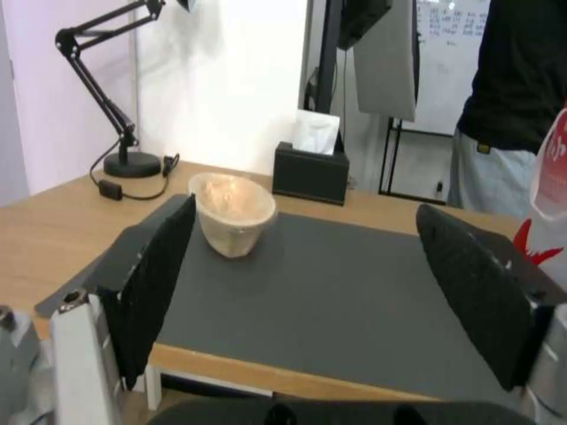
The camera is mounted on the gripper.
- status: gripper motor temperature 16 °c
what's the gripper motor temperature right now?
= the gripper motor is at 16 °c.
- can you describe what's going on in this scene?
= a gripper with two black fingers is facing a wooden table with a dark grey mat on it. a pale bowl sits on the mat, with a black desk lamp and a black tissue box further back. someone in a black top and light trousers is standing on the right, with a whiteboard behind.
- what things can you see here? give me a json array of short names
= ["desk lamp", "bowl", "tissue box", "dark grey mat", "table", "whiteboard", "person", "gripper fingers"]
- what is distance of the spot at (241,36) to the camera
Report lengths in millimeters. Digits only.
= 865
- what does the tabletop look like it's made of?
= light wood or wood laminate
